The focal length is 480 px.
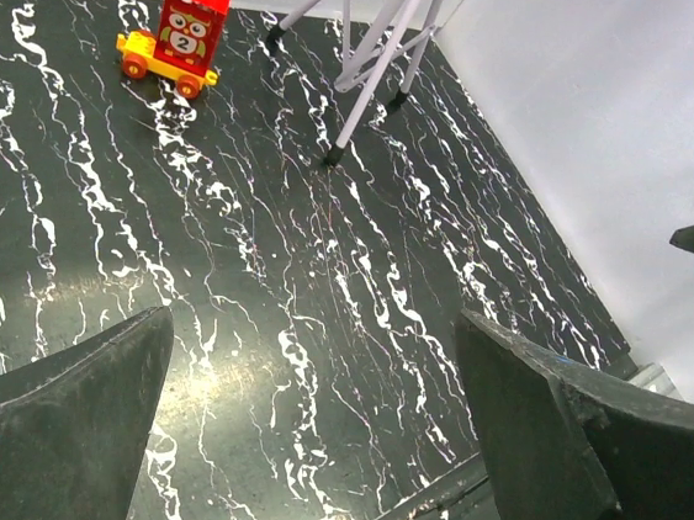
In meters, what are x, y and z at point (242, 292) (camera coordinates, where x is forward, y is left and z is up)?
(0.503, 0.110, -0.034)

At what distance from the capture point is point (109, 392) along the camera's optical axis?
0.102 m

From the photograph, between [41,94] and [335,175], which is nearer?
[41,94]

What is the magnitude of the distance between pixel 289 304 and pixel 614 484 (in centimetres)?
46.4

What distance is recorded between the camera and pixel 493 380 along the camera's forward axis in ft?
0.393

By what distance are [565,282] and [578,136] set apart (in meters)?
0.245

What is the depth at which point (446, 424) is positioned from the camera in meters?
0.552

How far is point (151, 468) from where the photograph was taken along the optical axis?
0.386 metres

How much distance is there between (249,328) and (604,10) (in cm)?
72.1

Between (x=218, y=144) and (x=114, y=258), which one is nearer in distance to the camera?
(x=114, y=258)

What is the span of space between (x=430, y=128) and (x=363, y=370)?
0.462 metres

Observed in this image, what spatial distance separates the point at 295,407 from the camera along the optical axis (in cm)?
47.3

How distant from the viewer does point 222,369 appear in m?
0.455

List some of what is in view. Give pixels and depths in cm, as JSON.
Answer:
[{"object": "red toy block", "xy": [187, 30], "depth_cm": 53.1}]

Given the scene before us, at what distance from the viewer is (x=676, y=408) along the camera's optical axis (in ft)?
0.259

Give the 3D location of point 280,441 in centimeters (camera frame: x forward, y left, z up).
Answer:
(45.0, 6.3, -17.1)

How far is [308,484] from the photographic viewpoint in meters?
0.445
